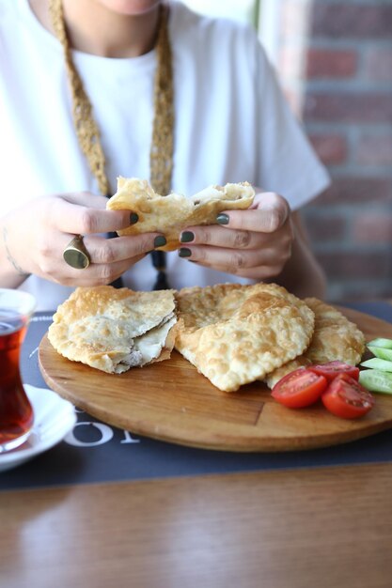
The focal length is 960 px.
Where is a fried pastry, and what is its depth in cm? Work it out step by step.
Position in the image: (174, 208)
Endpoints: (108, 208), (251, 202)
Size in the image = sqrt((251 - 108)^2 + (208 - 202)^2) = 143 px
Actual size ≈ 11.2 cm
Depth = focal length * actual size / size in the image = 960 * 11.2 / 143 = 75.2 cm
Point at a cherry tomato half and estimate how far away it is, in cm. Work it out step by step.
Position in the image: (299, 388)
Endpoints: (273, 395), (326, 381)
Size in the image = sqrt((326 - 273)^2 + (395 - 381)^2) = 55 px
Actual size ≈ 3.9 cm
Depth = focal length * actual size / size in the image = 960 * 3.9 / 55 = 68.1 cm
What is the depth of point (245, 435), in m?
0.64
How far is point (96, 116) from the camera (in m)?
1.03
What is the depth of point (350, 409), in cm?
65.1
